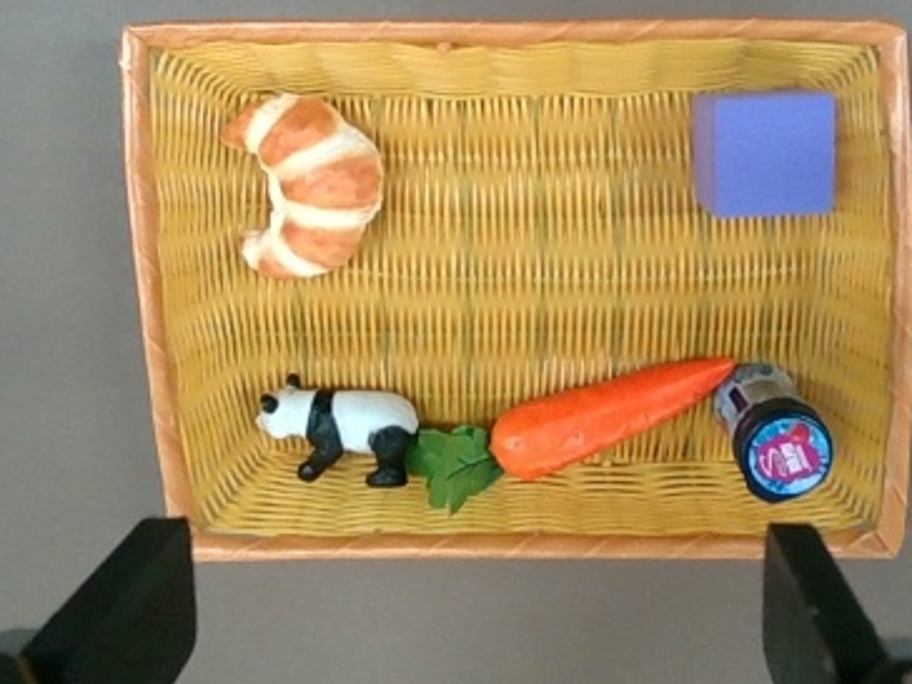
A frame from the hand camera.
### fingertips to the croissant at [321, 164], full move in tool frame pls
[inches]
4.0 in left, 2.3 in up, 13.5 in forward

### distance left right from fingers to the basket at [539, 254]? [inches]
0.4 in right

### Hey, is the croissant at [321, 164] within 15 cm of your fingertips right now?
no

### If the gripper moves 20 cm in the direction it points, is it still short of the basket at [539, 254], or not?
yes

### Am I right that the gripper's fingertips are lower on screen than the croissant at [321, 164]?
yes

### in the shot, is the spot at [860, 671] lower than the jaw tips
yes

